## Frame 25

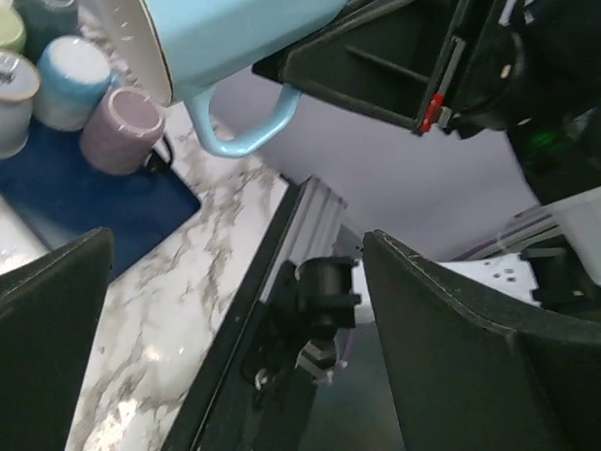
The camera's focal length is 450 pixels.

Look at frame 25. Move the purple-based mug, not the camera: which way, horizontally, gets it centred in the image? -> Right.
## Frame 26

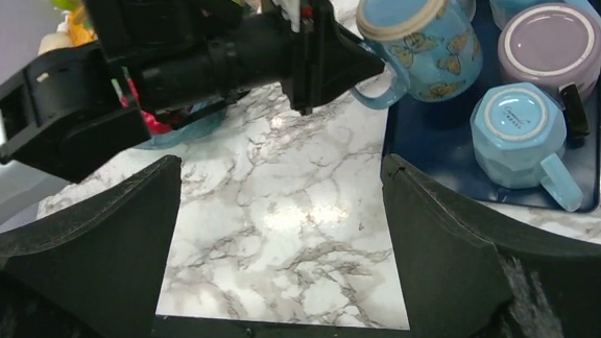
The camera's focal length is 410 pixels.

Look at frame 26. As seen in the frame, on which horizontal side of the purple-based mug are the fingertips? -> Left.
